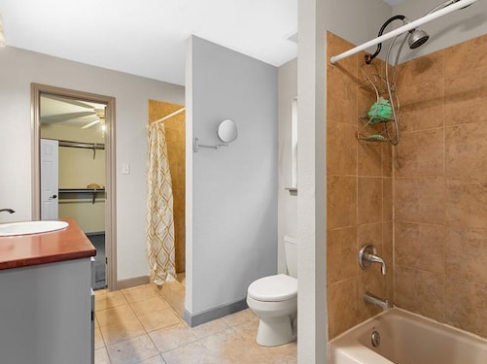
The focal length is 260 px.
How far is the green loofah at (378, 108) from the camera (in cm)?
140.3
